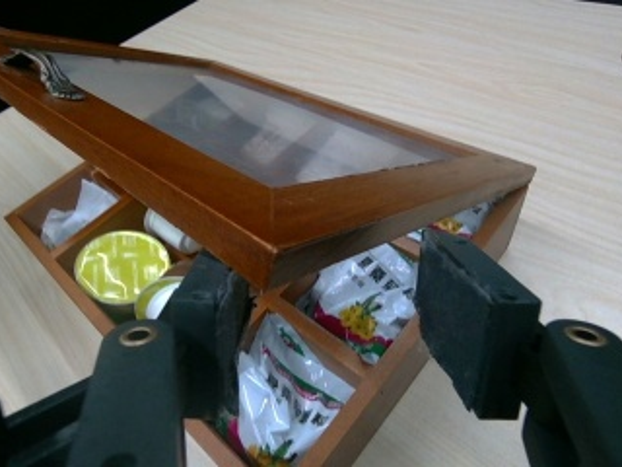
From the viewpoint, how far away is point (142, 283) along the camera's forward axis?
244 mm

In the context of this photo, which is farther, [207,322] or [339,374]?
[339,374]

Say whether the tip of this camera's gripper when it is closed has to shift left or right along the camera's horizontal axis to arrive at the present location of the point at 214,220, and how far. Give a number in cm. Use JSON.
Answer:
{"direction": "left", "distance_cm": 2.2}

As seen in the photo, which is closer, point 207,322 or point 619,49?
point 207,322

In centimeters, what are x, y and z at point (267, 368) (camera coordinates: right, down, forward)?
(-2.0, 6.0, 18.7)

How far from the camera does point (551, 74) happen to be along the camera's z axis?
0.36 meters

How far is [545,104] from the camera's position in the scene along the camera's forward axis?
33.9 cm

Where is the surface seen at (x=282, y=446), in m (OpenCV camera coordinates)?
(-0.012, 0.088, 0.174)

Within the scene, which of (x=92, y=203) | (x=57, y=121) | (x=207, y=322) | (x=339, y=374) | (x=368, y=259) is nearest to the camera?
(x=207, y=322)

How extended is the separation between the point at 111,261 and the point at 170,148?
0.569 ft

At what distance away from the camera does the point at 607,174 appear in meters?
0.28

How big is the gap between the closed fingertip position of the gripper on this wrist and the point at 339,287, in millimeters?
102

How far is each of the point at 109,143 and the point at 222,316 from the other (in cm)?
5.0

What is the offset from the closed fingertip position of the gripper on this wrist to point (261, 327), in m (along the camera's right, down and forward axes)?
(-0.028, 0.037, 0.083)

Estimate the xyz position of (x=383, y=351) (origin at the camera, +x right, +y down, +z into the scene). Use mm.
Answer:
(31, 50, 181)

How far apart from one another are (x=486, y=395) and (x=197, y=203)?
6.2 cm

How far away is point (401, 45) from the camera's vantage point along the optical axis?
17.02 inches

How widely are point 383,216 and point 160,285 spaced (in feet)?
0.51

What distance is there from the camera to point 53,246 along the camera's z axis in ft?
0.90

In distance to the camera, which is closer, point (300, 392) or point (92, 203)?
point (300, 392)

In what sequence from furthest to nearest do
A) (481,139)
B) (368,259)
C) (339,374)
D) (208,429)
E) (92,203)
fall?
(481,139), (92,203), (368,259), (339,374), (208,429)

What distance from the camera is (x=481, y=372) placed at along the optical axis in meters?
0.07

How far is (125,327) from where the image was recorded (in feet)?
0.22

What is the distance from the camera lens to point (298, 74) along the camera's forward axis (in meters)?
0.42

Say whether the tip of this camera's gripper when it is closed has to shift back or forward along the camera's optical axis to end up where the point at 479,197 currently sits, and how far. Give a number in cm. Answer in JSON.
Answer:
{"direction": "forward", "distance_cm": 5.5}

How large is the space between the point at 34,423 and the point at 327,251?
0.174 ft

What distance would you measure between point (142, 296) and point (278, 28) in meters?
0.40
